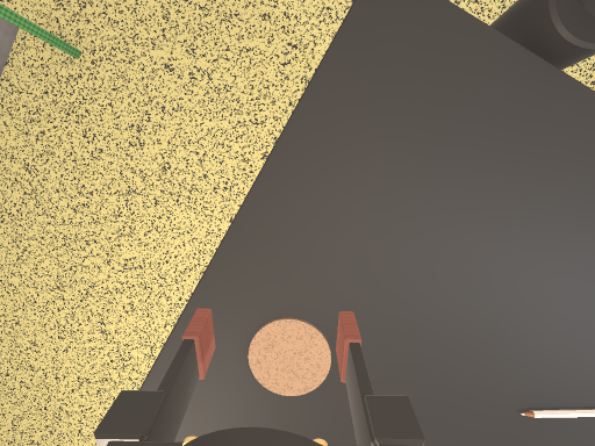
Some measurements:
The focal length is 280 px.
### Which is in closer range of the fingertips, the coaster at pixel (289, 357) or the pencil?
coaster

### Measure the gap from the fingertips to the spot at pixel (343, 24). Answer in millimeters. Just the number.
282

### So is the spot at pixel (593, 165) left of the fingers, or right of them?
right

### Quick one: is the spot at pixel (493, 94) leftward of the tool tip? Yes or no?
No

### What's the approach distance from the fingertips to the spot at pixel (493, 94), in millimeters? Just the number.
182

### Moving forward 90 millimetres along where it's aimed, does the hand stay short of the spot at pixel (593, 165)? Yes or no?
Yes

